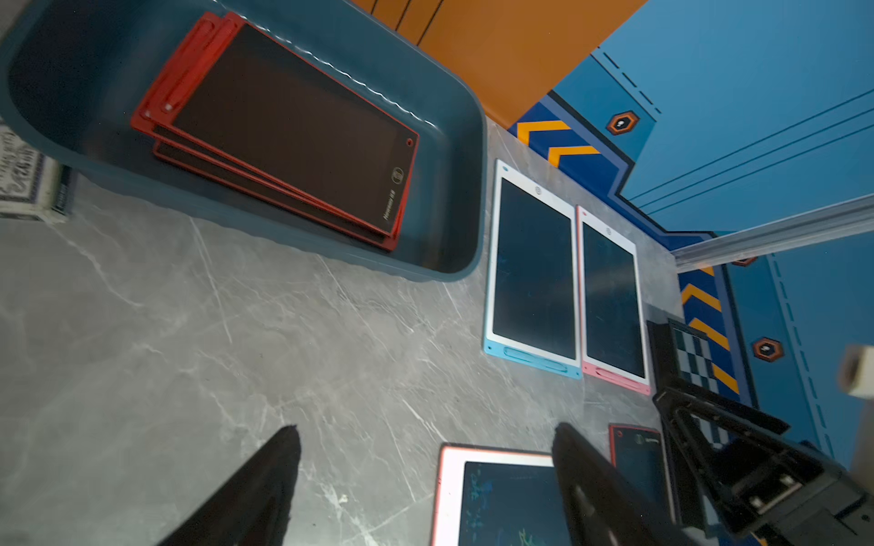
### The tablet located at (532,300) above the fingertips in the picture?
Yes.

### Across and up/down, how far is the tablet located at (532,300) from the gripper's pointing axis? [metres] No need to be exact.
The gripper should go 0.15 metres right and 0.15 metres down.

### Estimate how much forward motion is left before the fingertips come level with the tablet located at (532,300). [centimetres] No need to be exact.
Roughly 31 centimetres.

